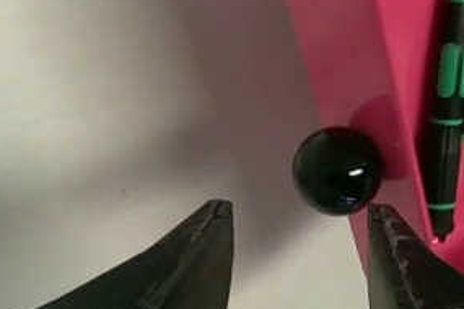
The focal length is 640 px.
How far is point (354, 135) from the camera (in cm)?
21.8
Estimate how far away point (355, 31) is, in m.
0.202
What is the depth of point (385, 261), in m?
0.110
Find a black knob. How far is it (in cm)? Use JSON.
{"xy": [339, 169], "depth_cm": 21.1}
